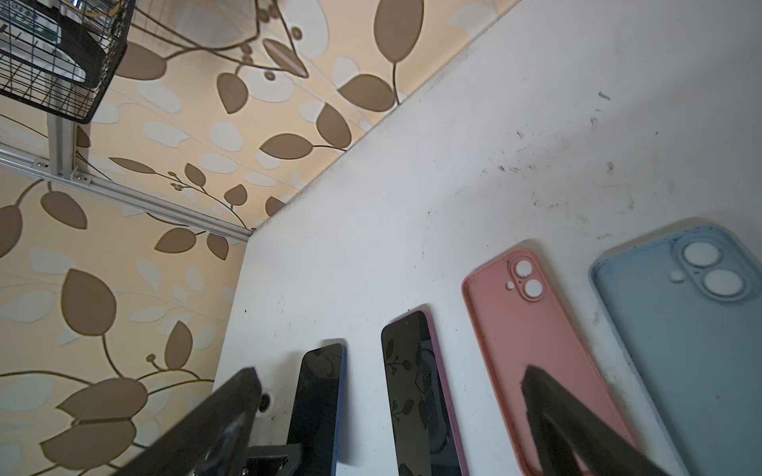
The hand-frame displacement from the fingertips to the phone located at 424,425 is 34 mm to the right, 172 mm down and 85 mm forward.
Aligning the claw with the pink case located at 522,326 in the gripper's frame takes 110 mm to the right and 74 mm down.
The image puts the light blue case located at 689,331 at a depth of 158 mm.
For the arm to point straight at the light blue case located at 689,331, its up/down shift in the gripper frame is 32 mm down.
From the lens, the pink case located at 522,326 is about 219 mm away.
